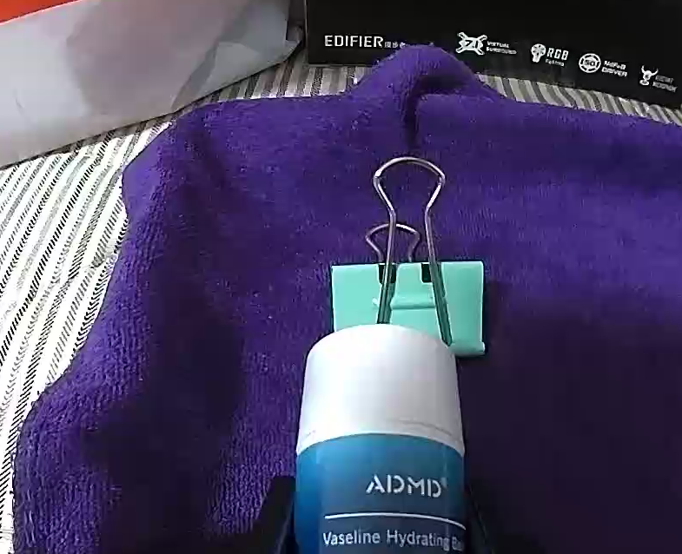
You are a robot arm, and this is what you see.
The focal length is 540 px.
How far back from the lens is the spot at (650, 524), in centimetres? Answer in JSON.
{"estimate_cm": 11.0}
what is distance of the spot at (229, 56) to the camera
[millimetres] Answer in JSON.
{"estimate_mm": 229}
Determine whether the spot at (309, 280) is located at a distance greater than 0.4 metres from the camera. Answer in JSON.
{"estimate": false}
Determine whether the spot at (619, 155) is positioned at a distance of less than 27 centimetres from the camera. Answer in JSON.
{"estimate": true}
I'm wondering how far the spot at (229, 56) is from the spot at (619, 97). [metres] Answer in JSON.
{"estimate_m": 0.201}
